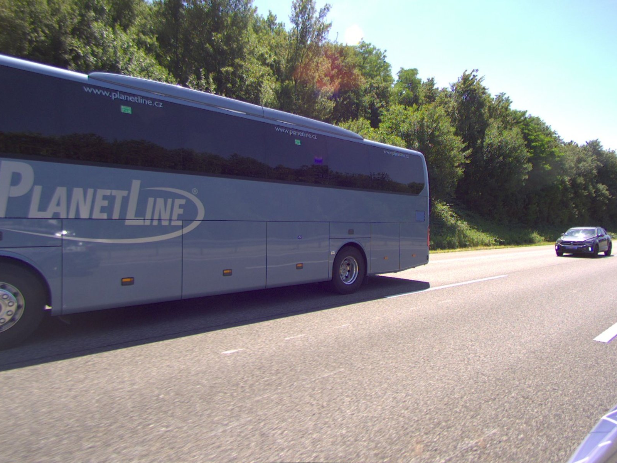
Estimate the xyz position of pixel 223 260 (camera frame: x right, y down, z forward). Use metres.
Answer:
(-1.41, 0.46, 6.34)

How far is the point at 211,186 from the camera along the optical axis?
6211mm

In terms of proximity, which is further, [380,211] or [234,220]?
[380,211]

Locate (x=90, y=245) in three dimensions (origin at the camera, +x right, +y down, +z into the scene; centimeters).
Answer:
(-289, 18, 507)

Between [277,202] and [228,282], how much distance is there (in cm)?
166

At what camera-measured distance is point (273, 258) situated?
22.9 ft

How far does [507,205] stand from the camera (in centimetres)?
4098

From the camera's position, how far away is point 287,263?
23.7 ft

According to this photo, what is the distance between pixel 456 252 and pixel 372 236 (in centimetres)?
1384

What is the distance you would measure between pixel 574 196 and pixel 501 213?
26818 millimetres

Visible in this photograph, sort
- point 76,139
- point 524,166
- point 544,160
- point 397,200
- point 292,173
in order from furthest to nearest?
point 544,160
point 524,166
point 397,200
point 292,173
point 76,139

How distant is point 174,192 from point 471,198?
3784 cm

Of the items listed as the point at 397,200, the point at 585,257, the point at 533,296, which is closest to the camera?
the point at 533,296

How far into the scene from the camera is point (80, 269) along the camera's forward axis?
503cm

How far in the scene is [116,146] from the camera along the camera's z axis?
17.5 ft

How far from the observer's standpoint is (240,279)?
21.5 feet

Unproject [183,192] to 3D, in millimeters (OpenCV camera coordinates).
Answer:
(-1922, -573, 5881)

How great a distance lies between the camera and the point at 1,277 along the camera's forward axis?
445cm

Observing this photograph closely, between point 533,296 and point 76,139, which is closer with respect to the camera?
point 76,139

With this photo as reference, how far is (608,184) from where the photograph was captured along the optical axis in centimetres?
6326

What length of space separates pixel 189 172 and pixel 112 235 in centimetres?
142

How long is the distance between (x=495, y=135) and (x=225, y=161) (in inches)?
1415

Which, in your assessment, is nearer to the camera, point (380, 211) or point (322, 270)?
point (322, 270)
